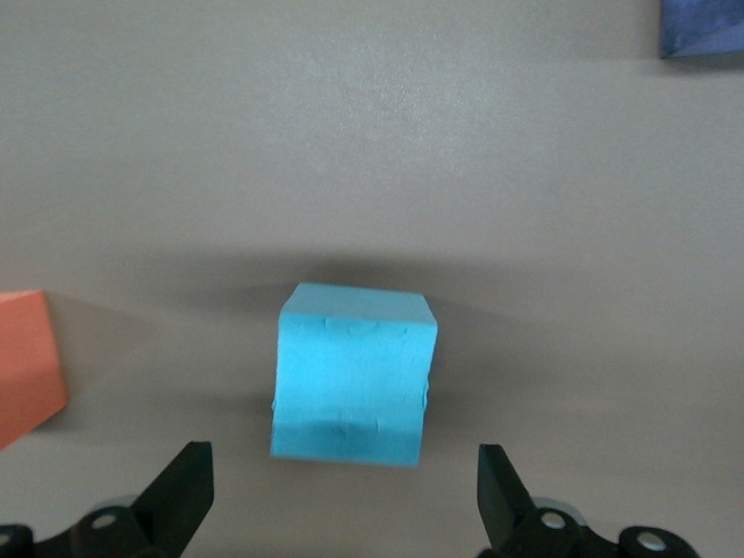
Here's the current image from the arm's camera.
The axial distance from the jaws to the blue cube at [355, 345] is 1.2 centimetres.
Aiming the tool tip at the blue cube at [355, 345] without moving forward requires 0.2 centimetres right and 3.8 centimetres up.
